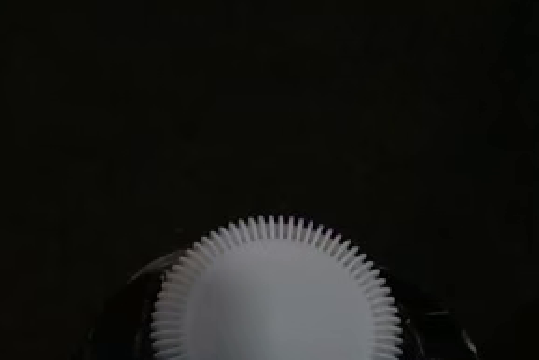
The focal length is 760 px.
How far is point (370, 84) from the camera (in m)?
0.606
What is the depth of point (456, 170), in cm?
60.2
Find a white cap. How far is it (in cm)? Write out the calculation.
Location: (276, 334)
Opposite edges: (156, 354), (399, 330)
Span in pixels = sqrt((399 - 156)**2 + (354 - 330)**2) = 244 px
True span ~ 2.7 cm
Distance from the camera = focal length * true span / span in pixels = 760 * 2.7 / 244 = 8.4 cm
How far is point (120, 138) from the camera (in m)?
0.609
